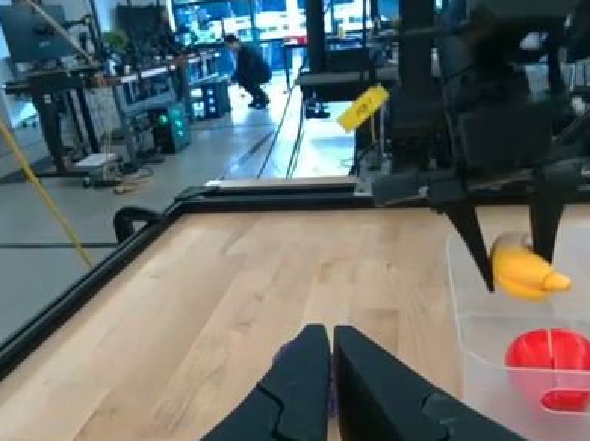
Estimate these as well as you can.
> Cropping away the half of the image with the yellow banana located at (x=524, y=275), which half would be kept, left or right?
left
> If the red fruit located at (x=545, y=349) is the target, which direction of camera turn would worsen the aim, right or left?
left
